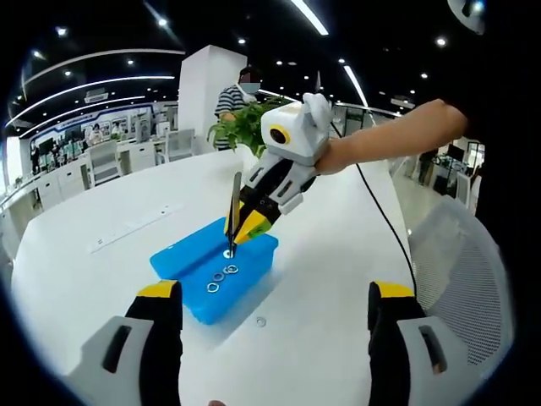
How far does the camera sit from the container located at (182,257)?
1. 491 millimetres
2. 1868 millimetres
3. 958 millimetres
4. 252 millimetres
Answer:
4.
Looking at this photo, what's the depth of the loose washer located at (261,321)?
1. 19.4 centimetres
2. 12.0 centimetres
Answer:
1.
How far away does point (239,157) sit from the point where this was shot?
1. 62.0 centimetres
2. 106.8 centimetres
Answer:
2.
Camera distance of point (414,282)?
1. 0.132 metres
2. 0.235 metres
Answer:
2.
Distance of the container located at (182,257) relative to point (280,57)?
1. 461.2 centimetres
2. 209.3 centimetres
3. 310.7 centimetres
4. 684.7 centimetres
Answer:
1.
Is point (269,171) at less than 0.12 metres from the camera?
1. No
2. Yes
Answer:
1.
